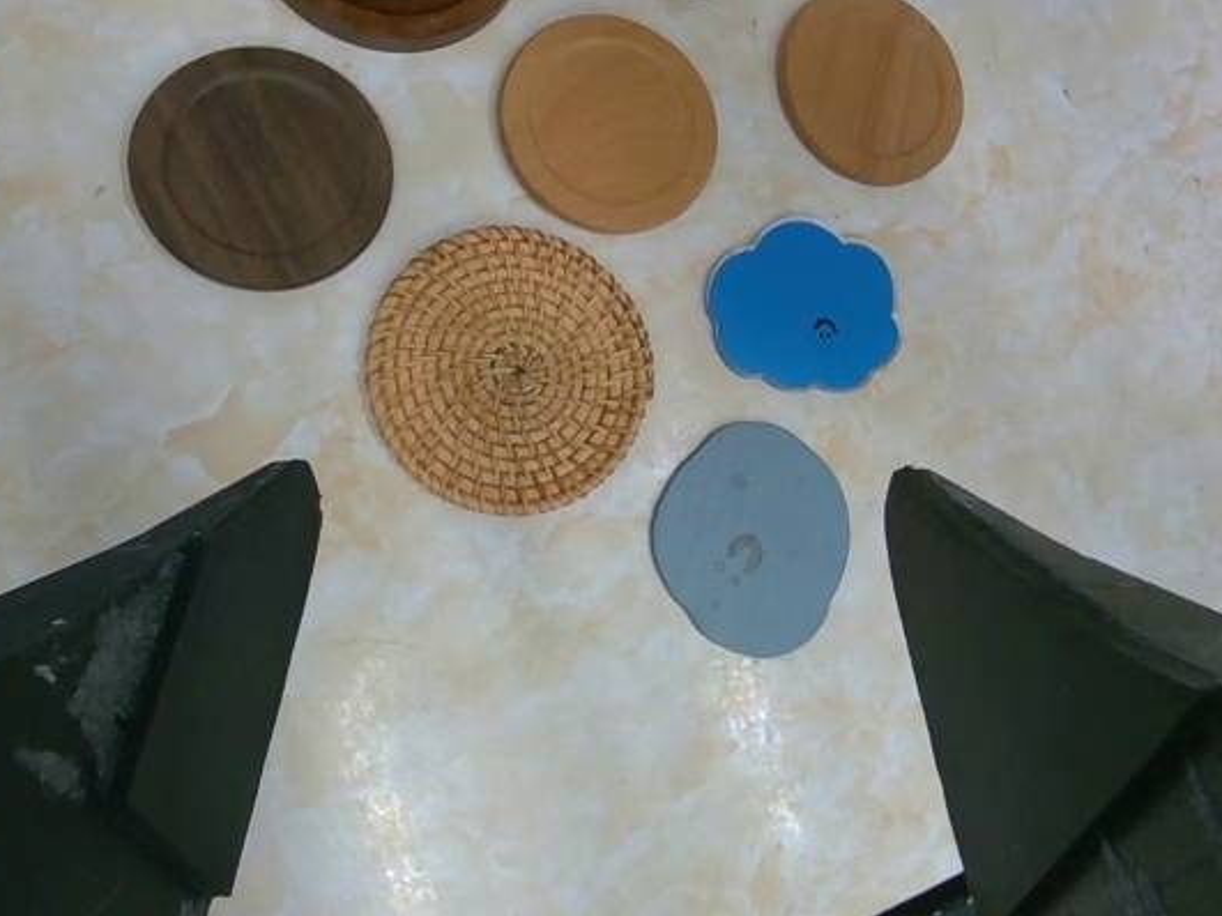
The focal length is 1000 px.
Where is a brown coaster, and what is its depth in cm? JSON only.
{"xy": [263, 169], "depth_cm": 35.3}
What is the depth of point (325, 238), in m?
0.356
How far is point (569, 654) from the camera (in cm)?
36.4
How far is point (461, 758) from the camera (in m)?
0.347
